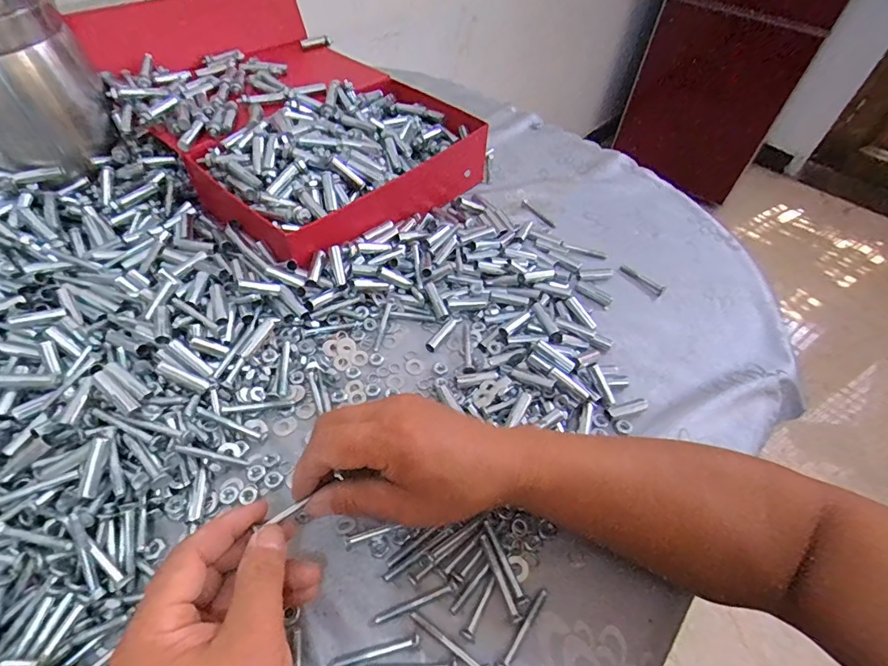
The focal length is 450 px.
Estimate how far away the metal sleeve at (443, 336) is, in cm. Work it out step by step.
Endpoints: (458, 317), (428, 351)
True size ≈ 4.4 cm
Size in pixels = sqrt((458 - 428)^2 + (351 - 317)^2) = 45 px
Distance from the camera = focal length * true size / size in pixels = 450 * 4.4 / 45 = 44.0 cm
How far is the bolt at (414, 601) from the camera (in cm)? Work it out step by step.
Endpoints: (372, 622), (455, 586)
True size ≈ 5.9 cm
Size in pixels = sqrt((455 - 372)^2 + (622 - 586)^2) = 90 px
Distance from the camera = focal length * true size / size in pixels = 450 * 5.9 / 90 = 29.5 cm
